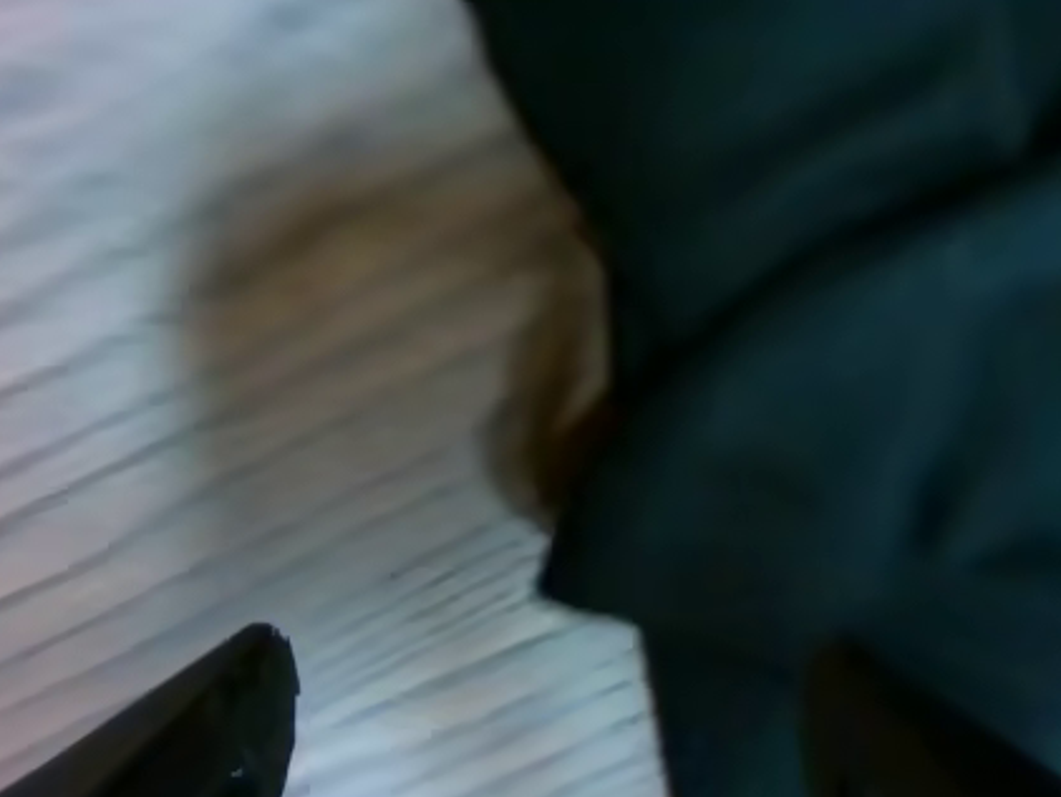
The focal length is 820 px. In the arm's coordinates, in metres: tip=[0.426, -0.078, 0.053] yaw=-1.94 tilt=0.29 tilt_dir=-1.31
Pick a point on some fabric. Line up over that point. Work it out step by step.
Fabric: pixel (951, 150)
Going straight down, the gripper lands at: (469, 481)
Offset right in the image ≈ 0.073 m
Offset up in the image ≈ 0.059 m
Image right, in the arm's axes = (cos(yaw), sin(yaw)) = (cos(-1.94), sin(-1.94)) = (-0.361, -0.933)
Image up, in the arm's axes = (-sin(yaw), cos(yaw)) = (0.933, -0.361)
Move = offset right * image right + offset up * image up = 0.073 * (-0.361, -0.933) + 0.059 * (0.933, -0.361) = (0.029, -0.089) m
New position = tip + move = (0.426, -0.078) + (0.029, -0.089) = (0.455, -0.167) m
Distance to move = sqrt(0.029^2 + (-0.089)^2) = 0.094 m
Lined up before the move (within 0.02 m)? 0.094 >= 0.02, so no
